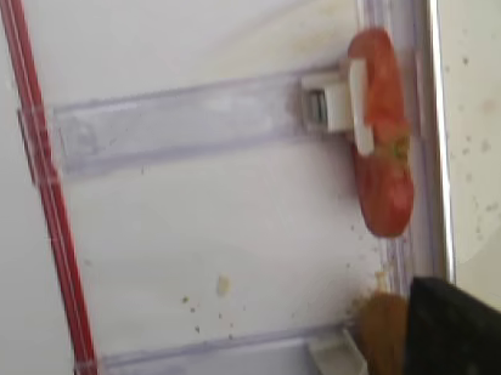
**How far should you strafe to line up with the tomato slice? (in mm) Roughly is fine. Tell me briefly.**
Should be 84 mm right.

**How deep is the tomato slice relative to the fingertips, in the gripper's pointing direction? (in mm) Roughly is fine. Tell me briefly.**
Close to 128 mm.

